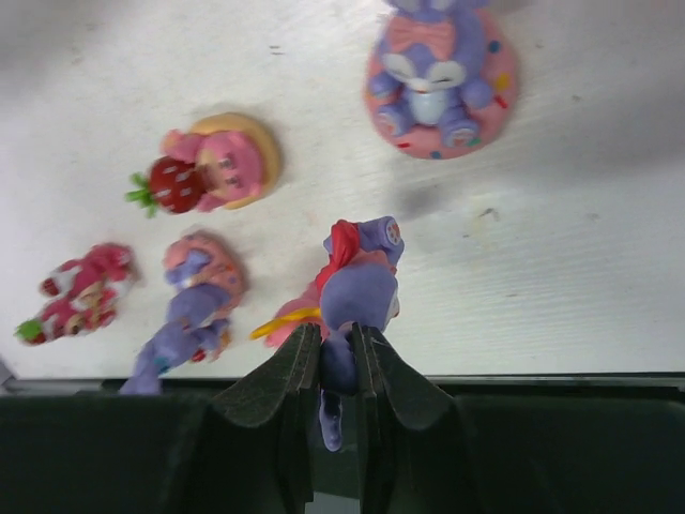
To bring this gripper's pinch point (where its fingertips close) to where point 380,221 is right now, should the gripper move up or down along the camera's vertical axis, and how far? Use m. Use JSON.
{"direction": "up", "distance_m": 0.034}

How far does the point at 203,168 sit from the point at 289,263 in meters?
0.087

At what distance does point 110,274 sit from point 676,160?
35.5cm

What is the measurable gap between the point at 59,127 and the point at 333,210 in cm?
21.6

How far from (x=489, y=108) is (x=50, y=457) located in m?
0.169

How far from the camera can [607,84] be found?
16.2 centimetres

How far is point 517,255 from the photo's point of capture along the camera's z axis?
0.211 meters

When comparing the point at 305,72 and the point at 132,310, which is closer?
the point at 305,72

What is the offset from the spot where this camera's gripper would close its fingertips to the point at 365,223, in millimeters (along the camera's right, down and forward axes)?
(14, -33, 34)

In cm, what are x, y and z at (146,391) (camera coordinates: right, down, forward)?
(-12.9, 9.0, 27.8)

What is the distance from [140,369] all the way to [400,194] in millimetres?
210

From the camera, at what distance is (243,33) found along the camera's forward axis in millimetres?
210

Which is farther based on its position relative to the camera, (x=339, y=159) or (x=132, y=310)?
(x=132, y=310)

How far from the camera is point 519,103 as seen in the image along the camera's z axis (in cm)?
17.7

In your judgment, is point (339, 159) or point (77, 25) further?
point (77, 25)

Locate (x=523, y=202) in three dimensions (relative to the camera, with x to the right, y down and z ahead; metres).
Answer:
(0.086, -0.025, 0.197)

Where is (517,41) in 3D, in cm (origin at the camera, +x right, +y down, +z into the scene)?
(7.1, -8.5, 16.6)

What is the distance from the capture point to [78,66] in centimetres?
26.3

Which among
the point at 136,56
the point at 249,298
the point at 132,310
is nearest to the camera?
the point at 136,56

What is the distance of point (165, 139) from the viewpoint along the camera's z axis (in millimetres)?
226

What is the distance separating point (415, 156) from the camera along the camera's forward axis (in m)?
0.192

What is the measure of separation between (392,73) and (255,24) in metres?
0.093

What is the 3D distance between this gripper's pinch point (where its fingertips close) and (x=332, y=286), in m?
0.014

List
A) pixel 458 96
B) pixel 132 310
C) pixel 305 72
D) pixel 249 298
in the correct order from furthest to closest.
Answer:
pixel 132 310 > pixel 249 298 > pixel 305 72 > pixel 458 96

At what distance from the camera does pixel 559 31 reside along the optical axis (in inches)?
6.27

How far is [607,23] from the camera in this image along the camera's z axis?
153 millimetres

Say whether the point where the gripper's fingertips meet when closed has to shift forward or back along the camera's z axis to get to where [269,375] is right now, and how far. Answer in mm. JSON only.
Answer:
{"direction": "back", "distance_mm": 61}
